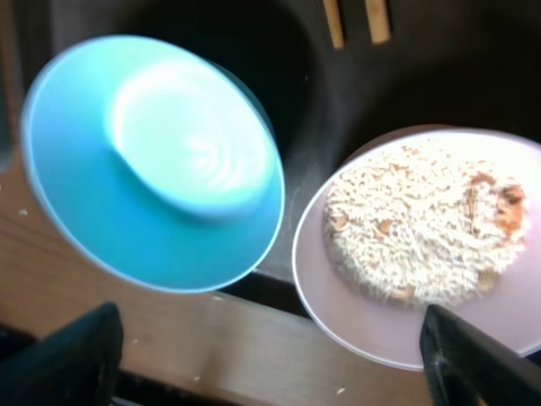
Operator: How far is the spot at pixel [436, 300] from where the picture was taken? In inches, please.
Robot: 7.4
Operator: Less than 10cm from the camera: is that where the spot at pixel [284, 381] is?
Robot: no
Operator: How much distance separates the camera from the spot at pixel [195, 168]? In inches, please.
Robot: 7.8
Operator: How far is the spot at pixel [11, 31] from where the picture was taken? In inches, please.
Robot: 7.2
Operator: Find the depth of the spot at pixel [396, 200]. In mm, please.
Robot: 174
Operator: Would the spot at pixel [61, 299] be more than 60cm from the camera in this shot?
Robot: no
